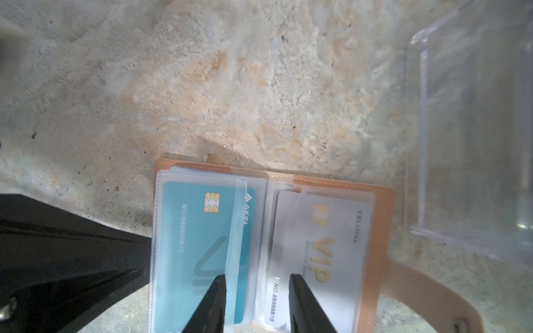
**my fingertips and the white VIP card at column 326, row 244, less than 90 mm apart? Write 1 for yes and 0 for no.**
1

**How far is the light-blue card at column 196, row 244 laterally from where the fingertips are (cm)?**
4.1 cm to the left

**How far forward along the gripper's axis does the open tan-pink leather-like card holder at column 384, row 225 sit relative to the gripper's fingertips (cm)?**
2.9 cm

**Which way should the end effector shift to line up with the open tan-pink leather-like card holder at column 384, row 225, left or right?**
Right

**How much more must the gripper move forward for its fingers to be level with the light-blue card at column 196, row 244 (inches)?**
1.0 in

